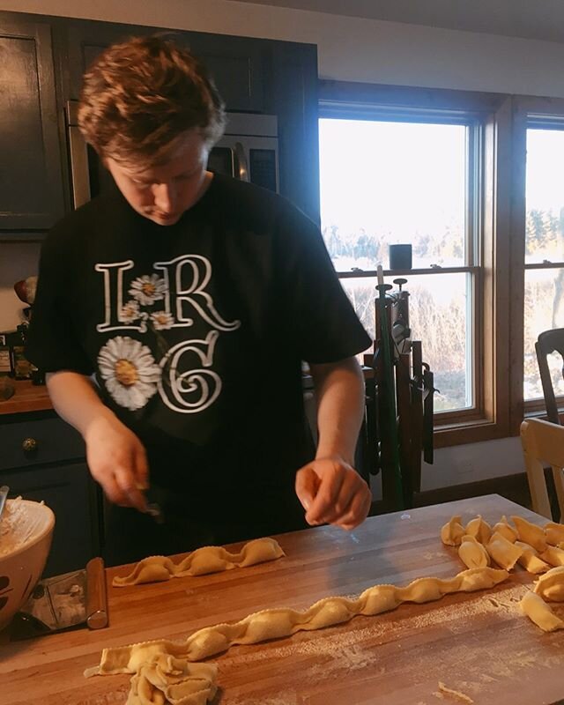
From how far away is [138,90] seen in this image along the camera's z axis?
2.50 feet

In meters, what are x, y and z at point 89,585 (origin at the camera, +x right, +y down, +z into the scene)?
(-0.25, 0.30, 0.84)

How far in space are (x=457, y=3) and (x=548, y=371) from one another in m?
1.45

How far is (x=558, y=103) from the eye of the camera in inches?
118

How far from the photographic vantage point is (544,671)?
653 millimetres

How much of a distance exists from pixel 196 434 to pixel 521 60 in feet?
8.99

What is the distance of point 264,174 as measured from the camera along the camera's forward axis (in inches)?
80.7

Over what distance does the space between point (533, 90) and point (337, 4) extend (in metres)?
1.09

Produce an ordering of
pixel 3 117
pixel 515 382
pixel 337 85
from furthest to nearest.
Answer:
pixel 515 382, pixel 337 85, pixel 3 117

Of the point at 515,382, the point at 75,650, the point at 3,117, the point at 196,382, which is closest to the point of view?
the point at 75,650

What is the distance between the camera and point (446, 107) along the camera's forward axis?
2.77 m

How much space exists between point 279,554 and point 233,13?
7.09 feet

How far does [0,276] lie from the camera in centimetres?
227

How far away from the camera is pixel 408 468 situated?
2.32 meters

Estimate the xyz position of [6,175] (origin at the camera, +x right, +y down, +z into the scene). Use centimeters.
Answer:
(-81, -52, 190)

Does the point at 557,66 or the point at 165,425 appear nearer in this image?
the point at 165,425

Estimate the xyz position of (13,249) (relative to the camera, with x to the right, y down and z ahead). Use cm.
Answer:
(-94, -36, 225)

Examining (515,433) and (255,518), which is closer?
(255,518)

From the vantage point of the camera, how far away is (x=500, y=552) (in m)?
0.87

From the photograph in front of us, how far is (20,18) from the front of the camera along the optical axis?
1836mm

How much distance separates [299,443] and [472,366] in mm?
2216

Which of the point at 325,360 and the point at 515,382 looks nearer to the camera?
the point at 325,360

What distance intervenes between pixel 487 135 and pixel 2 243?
6.87ft
